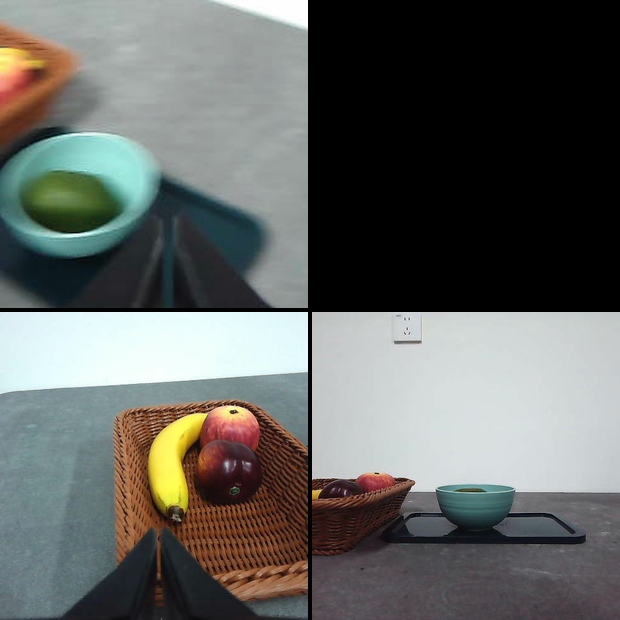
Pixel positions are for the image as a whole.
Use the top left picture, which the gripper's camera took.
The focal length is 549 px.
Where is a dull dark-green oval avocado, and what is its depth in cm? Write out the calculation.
Pixel: (66, 200)
Opposite edges: (21, 201), (120, 201)
Apparent size = 120 - 21 = 99 px
Physical size ≈ 8.0 cm
Distance from the camera = focal length * physical size / apparent size = 549 * 8.0 / 99 = 44.4 cm
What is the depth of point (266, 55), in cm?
72.9
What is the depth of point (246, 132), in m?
0.599
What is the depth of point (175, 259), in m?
0.105
